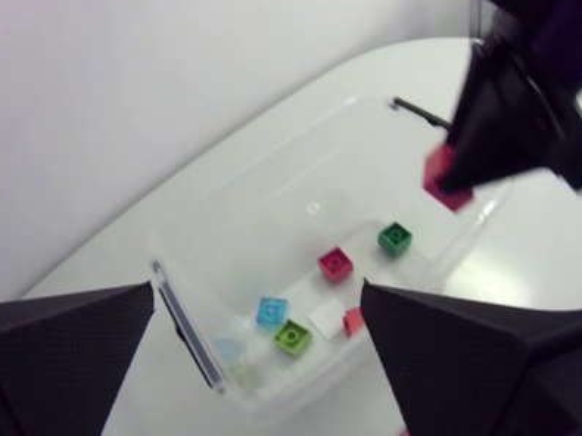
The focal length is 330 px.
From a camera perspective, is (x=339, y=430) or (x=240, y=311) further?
(x=240, y=311)

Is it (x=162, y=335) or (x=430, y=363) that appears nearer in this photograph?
(x=430, y=363)

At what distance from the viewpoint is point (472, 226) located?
211 millimetres

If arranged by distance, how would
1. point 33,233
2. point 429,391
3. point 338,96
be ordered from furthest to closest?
1. point 338,96
2. point 33,233
3. point 429,391

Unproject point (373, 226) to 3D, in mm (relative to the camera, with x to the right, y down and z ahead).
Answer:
(112, 11, 445)

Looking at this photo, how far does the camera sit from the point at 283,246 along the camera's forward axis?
14.57 inches

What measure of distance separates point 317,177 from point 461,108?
0.185m

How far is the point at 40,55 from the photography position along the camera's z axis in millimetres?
338

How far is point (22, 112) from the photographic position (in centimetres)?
36.2

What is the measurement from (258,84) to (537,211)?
0.563m

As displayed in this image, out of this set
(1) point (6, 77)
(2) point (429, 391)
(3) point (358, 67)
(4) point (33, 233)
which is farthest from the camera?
(3) point (358, 67)

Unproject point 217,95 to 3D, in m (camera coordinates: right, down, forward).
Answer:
(-0.137, -0.235, 0.594)

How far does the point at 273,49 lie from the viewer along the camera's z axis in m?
0.621

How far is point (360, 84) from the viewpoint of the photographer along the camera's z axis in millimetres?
674

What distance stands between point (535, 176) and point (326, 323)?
15.86 inches

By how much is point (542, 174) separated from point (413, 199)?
0.804ft

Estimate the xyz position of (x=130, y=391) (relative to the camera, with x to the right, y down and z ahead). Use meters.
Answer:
(-0.200, 0.227, 0.352)

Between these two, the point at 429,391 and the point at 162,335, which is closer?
the point at 429,391

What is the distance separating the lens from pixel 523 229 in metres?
0.383

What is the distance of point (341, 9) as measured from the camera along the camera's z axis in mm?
677

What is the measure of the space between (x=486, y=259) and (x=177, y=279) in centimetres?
36.3

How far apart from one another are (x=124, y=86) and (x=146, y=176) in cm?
18.1

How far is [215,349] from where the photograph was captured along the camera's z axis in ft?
0.725
